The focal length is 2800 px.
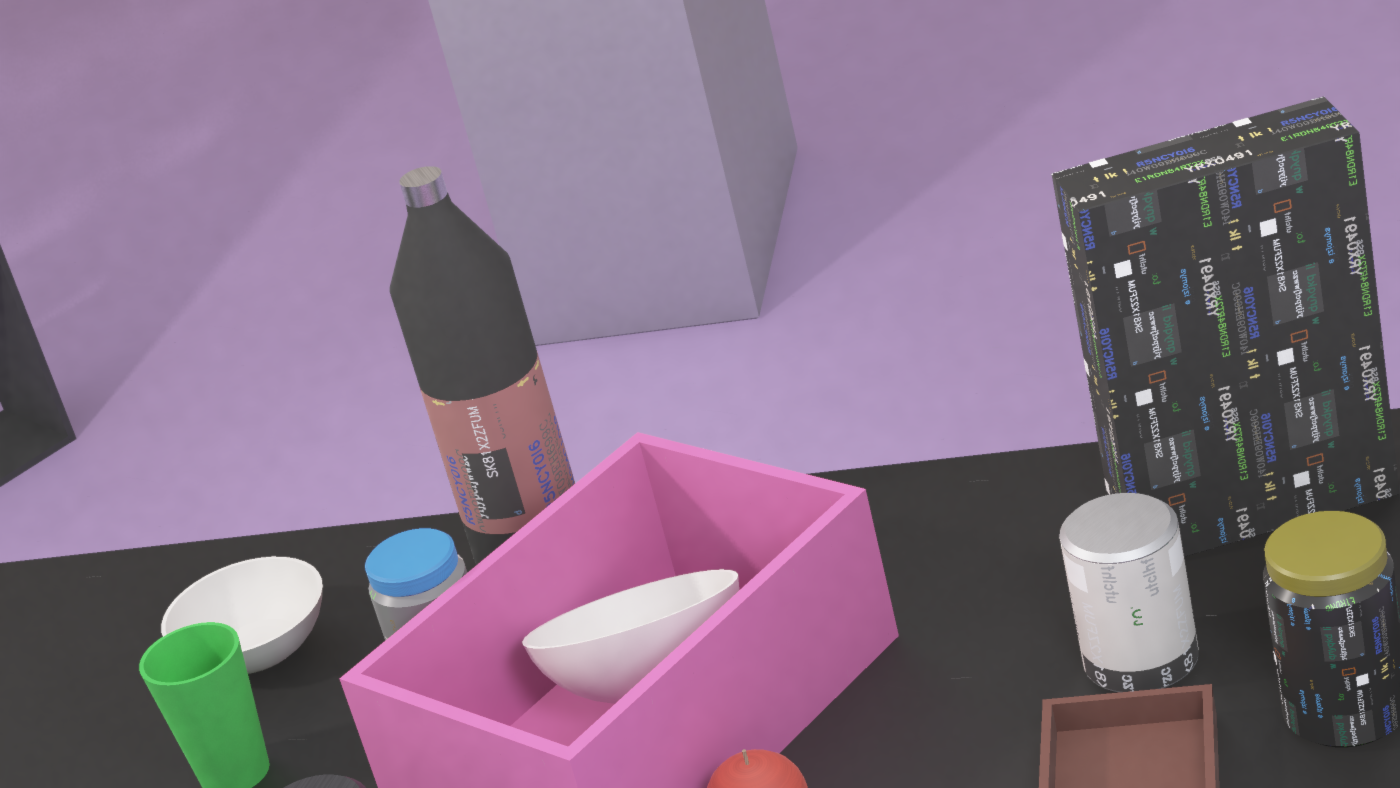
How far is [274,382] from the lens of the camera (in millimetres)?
3709

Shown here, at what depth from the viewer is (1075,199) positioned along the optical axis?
69.60 inches

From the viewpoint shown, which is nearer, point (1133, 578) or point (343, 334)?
point (1133, 578)

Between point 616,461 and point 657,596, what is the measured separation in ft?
0.318

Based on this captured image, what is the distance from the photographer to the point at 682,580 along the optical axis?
6.281 feet

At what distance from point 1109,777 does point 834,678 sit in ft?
0.696

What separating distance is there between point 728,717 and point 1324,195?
502mm

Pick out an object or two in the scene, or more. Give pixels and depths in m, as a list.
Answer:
- box (1233,322): 1.813 m
- bottle (476,367): 1.962 m

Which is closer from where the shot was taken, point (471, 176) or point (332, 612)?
point (332, 612)

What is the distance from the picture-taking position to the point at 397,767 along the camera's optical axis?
178.9 centimetres

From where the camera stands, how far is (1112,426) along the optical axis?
72.56 inches

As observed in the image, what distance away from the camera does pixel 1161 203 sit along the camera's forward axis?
176.2 centimetres

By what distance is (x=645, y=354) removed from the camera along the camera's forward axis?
11.658 feet

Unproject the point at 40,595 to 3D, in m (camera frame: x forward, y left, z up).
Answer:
(2.180, 0.513, -0.157)

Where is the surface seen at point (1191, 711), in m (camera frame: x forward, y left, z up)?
(1.738, -0.305, -0.197)

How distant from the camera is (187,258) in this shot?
13.446ft

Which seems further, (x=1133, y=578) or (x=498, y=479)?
(x=498, y=479)

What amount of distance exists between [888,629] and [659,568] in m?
0.191
